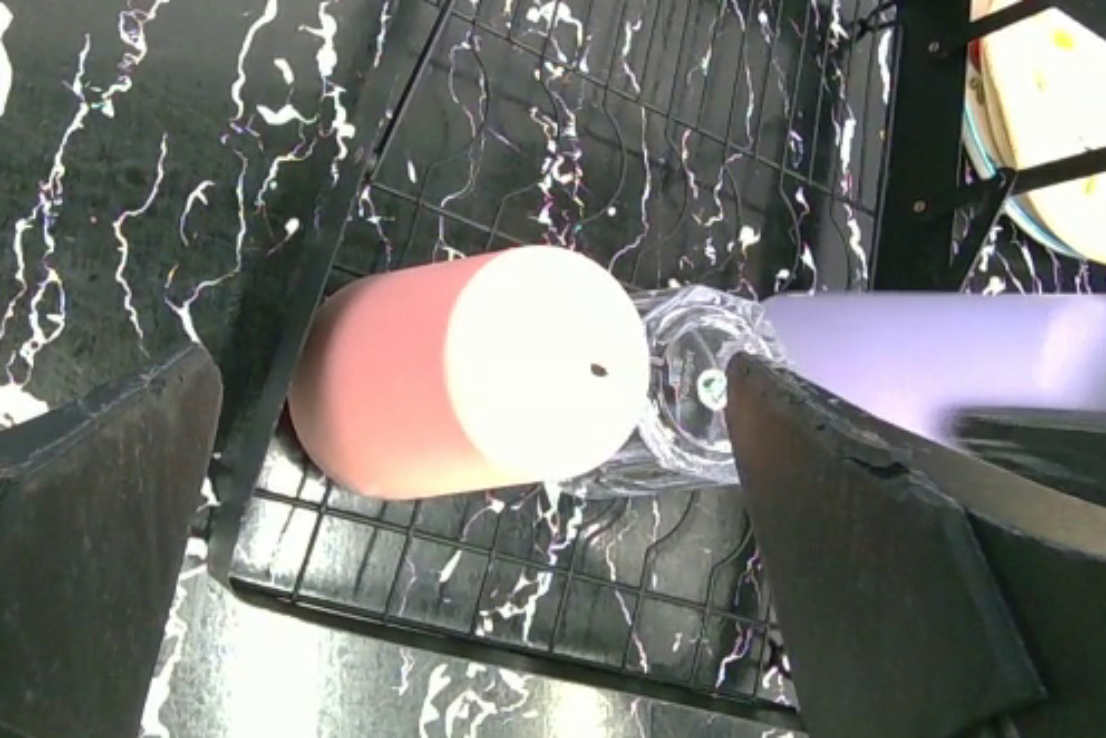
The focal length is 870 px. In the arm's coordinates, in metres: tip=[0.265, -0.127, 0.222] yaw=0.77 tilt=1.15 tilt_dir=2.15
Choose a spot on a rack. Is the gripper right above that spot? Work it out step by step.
Rack: pixel (665, 63)
Where the gripper would land: (261, 425)
Offset right in the image ≈ 0.194 m
Offset up in the image ≈ 0.193 m
Image right, in the arm's axes = (cos(yaw), sin(yaw)) = (cos(0.77), sin(0.77)) = (0.718, 0.696)
Image up, in the arm's axes = (-sin(yaw), cos(yaw)) = (-0.696, 0.718)
Move = offset right · image right + offset up · image up = 0.194 · (0.718, 0.696) + 0.193 · (-0.696, 0.718) = (0.005, 0.274) m
Target = tip + move = (0.265, -0.127) + (0.005, 0.274) = (0.270, 0.147) m
Distance to move = √(0.005² + 0.274²) = 0.274 m
Lined up (within 0.02 m)? 0.274 ≥ 0.02, so no
